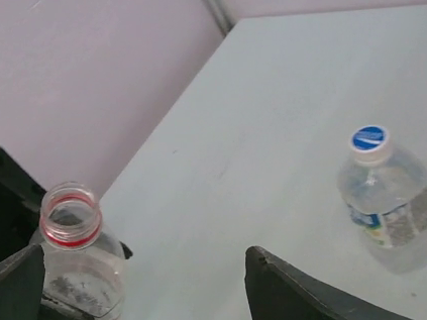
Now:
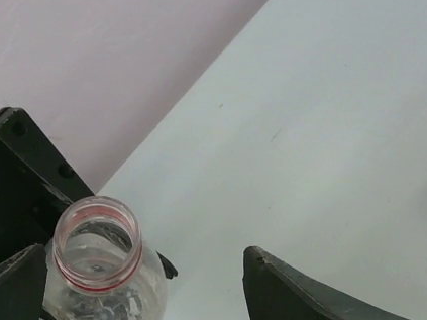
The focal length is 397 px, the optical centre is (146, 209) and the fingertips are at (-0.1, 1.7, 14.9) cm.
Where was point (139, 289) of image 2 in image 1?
[105, 273]
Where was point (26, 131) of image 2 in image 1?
[5, 162]
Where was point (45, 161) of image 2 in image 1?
[21, 183]
